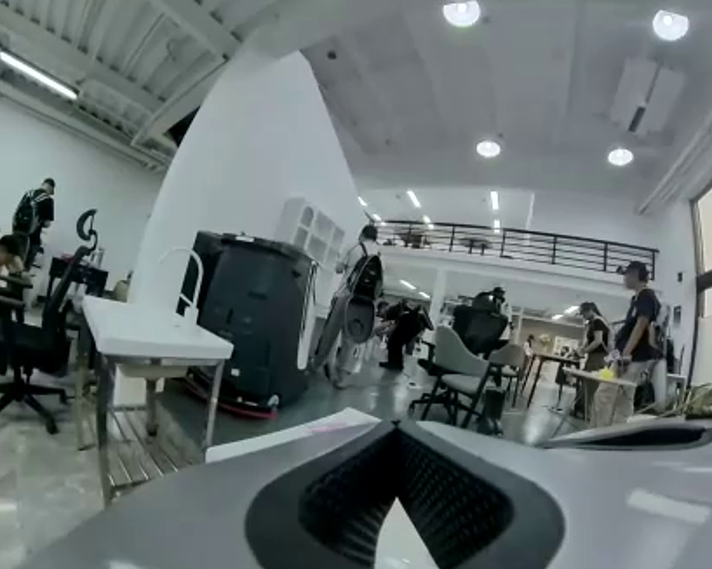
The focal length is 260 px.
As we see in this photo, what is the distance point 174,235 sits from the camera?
1.34 meters

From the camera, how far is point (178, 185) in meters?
1.32

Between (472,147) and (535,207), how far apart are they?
2.30 m

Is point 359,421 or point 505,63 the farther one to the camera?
point 505,63

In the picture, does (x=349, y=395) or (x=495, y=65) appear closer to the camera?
(x=349, y=395)

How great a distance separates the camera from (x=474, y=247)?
21.473 feet

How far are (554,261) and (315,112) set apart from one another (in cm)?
582.9

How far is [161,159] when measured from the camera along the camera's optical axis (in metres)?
3.44

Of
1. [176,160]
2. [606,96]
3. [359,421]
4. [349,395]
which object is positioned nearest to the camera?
[359,421]

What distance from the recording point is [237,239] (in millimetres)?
1466

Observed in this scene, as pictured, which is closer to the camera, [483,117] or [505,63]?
[505,63]

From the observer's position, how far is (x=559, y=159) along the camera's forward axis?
4942 mm

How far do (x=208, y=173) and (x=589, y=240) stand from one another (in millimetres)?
7097

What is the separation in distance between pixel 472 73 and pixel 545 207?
3764 millimetres

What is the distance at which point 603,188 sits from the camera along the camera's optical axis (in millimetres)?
4467

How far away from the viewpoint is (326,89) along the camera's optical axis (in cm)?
567.9

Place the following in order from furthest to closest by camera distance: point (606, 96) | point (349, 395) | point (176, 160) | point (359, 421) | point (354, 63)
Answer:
point (354, 63)
point (606, 96)
point (349, 395)
point (176, 160)
point (359, 421)

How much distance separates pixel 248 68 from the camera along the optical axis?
1.47m

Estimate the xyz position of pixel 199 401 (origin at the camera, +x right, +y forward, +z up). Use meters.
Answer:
(-0.925, 1.361, -0.665)

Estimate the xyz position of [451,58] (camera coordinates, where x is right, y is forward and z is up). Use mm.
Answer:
(1728, 4007, 4492)

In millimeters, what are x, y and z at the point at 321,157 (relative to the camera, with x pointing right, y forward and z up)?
(-492, 3359, 1703)

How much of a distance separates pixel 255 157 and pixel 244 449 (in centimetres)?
267.8

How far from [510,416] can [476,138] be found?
20.887 feet
